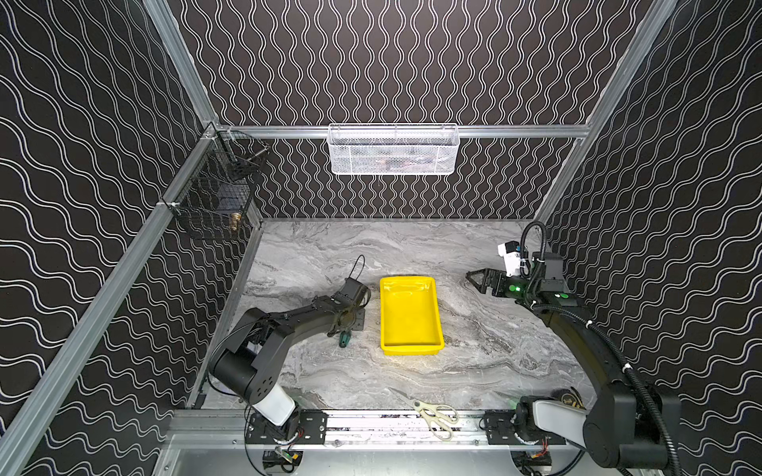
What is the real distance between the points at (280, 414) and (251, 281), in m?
0.551
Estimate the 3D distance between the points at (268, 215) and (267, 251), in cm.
20.7
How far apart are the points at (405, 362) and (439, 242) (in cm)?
48.7
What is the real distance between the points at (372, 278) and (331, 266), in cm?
15.8
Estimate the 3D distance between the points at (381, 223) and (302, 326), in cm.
74.8
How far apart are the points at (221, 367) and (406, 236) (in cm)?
83.1
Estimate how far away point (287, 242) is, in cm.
115.9
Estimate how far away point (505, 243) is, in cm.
77.0
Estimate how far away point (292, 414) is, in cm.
65.3
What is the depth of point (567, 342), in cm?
55.2
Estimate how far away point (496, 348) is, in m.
0.896
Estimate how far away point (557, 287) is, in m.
0.649
